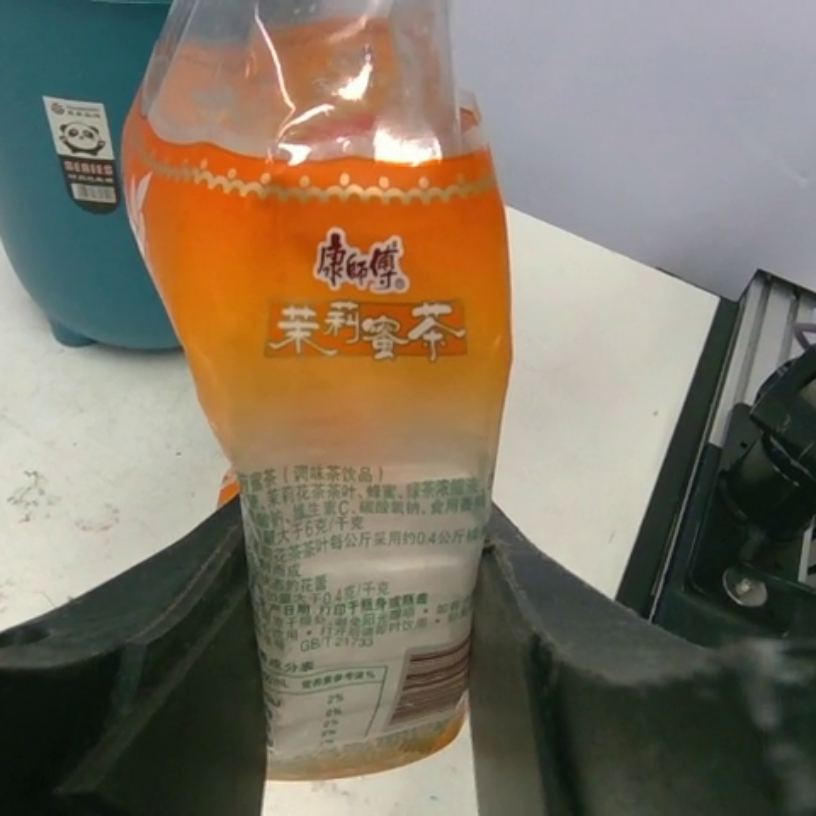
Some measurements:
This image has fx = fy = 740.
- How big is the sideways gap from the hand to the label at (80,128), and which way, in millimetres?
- left: 158 millimetres
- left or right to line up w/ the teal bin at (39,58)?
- left
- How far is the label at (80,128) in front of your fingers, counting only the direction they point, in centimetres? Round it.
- 27 centimetres
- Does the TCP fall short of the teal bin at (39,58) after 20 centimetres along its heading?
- yes
